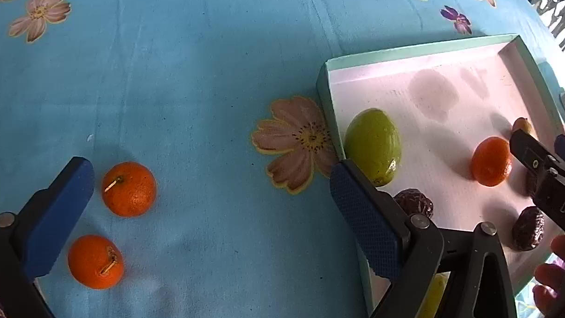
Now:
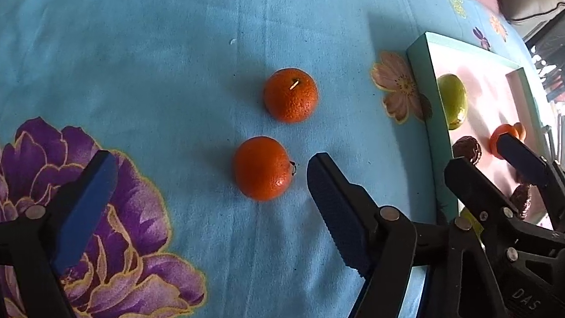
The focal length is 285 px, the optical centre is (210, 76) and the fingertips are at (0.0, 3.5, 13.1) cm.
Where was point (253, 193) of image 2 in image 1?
[84, 283]
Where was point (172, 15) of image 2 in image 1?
[44, 122]
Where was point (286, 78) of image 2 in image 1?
[112, 176]
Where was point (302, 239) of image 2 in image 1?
out of view
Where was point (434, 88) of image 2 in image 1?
[338, 141]
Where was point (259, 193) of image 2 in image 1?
[90, 283]
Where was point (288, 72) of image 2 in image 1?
[116, 169]
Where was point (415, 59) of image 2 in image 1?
[323, 98]
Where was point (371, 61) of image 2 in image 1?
[255, 120]
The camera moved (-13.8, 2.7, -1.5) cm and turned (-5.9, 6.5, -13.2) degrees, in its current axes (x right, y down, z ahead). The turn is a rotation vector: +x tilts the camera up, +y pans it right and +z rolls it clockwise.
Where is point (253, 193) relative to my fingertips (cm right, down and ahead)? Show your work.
Match in image 1: (84, 283)
Lens distortion: too large to triangulate
Depth ≈ 14.0 cm
Right of the camera ≈ 2.3 cm
Down from the camera ≈ 6.2 cm
Offset = (right, down, depth) − fingertips = (2.3, 6.2, 14.0) − (0.0, 3.5, 13.1) = (2.3, 2.7, 0.9) cm
Would the fingertips close on that exact spot? no
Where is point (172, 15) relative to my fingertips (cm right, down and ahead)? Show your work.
Match in image 1: (44, 122)
Lens distortion: too large to triangulate
Depth ≈ 21.0 cm
Right of the camera = (x − centre x) × depth ÷ focal length = (172 − 210) × 21.0 ÷ 285 = -2.8 cm
Down from the camera = (y − centre y) × depth ÷ focal length = (15 − 76) × 21.0 ÷ 285 = -4.5 cm
Offset = (right, down, depth) − fingertips = (-2.8, -4.5, 21.0) − (0.0, 3.5, 13.1) = (-2.8, -8.0, 7.9) cm
Would the fingertips close on that exact spot? no
